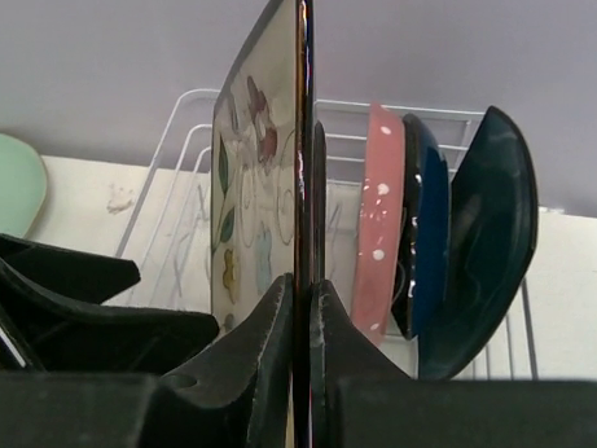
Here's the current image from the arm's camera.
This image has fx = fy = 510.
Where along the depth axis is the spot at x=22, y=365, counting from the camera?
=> 20.1 cm
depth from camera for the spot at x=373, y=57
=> 42.5 cm
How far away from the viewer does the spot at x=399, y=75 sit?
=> 43.5 cm
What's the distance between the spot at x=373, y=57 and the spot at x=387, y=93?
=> 4.1 cm
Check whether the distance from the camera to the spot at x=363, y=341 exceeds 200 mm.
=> nope
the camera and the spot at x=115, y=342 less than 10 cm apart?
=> nope
